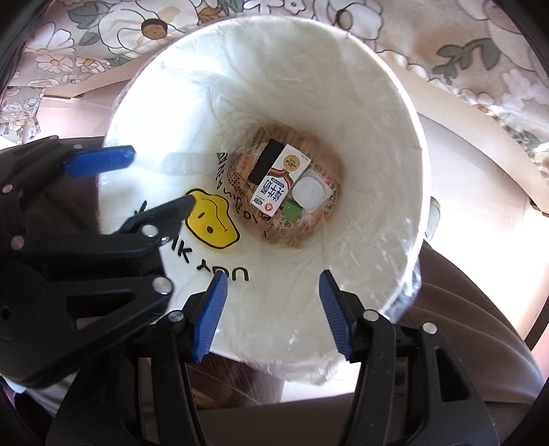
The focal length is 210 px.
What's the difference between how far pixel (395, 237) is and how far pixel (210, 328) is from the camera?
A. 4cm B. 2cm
B

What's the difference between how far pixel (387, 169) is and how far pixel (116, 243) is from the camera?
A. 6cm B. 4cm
A

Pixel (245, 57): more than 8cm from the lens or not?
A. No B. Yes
B

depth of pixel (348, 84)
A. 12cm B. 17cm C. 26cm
A

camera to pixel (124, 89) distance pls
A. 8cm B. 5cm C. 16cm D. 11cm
D

